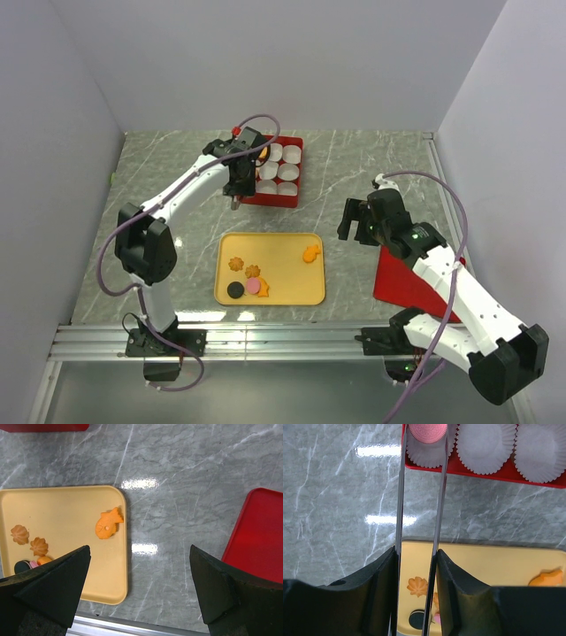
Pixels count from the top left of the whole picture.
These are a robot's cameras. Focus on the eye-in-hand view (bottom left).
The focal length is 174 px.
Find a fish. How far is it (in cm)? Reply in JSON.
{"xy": [108, 523], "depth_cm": 30.0}
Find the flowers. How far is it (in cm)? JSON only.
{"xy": [20, 534], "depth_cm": 36.8}
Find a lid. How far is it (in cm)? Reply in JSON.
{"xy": [261, 539], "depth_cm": 25.5}
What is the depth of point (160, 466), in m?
0.280
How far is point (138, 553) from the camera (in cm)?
31.2
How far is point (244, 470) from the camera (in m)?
0.249
